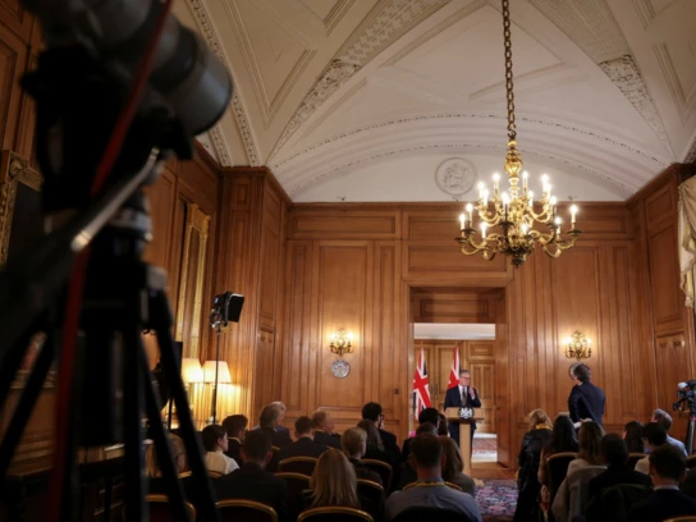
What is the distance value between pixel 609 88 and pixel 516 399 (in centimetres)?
466

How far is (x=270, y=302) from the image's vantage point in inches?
359

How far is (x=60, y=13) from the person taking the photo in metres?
0.71

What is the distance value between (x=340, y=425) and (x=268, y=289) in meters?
2.40

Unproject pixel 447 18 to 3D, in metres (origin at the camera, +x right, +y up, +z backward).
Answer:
(1.13, 2.76, -6.70)

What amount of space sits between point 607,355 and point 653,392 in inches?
32.4

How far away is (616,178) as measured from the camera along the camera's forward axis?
9.13 metres

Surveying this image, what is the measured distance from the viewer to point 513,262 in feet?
18.2

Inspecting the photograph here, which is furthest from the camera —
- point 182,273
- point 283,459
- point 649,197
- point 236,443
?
point 649,197

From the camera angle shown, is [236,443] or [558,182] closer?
[236,443]

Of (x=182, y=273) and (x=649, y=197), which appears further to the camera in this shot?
(x=649, y=197)

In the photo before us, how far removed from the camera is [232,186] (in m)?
8.61

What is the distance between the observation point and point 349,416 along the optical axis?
30.3ft

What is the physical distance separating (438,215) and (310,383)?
3416mm

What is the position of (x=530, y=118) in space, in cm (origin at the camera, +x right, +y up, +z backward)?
(260, 204, -837)

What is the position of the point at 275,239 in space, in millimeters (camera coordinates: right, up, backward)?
(-1138, 332, -9370)

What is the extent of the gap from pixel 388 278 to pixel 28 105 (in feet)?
20.5

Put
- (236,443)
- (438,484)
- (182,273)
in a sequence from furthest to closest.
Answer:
(182,273) → (236,443) → (438,484)

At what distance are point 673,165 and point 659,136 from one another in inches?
20.4

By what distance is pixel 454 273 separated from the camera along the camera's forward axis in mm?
9558

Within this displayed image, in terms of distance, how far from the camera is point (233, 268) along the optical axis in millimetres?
8275

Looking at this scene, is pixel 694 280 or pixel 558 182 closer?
pixel 694 280

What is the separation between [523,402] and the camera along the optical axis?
29.5 feet
